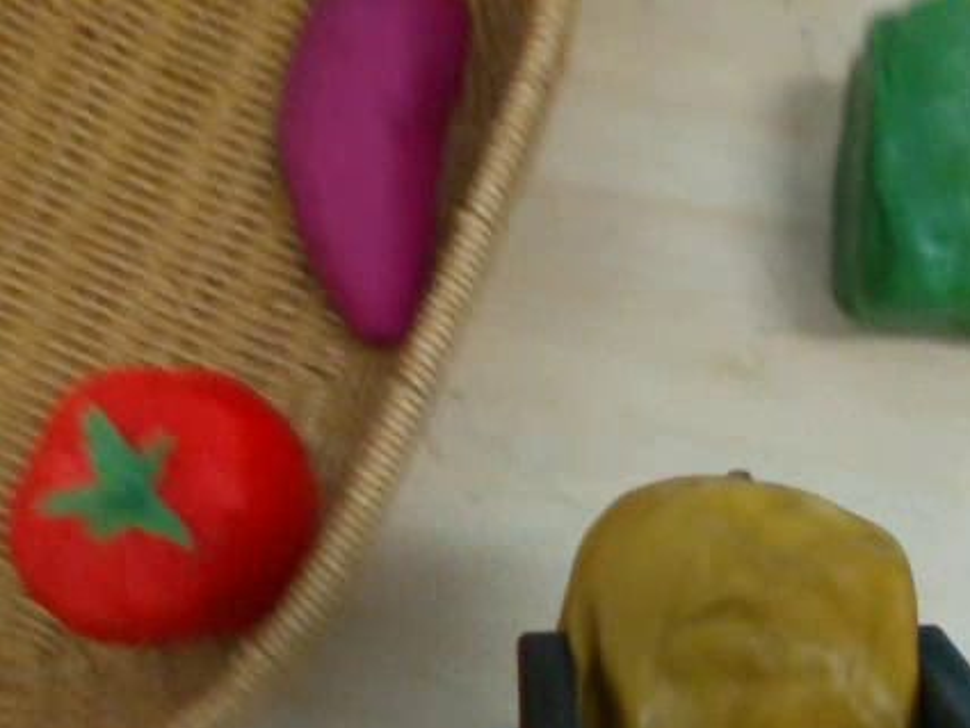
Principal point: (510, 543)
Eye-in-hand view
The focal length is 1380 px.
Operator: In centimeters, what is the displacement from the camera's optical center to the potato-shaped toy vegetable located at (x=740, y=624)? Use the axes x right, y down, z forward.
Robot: (2.9, 1.0, 17.6)
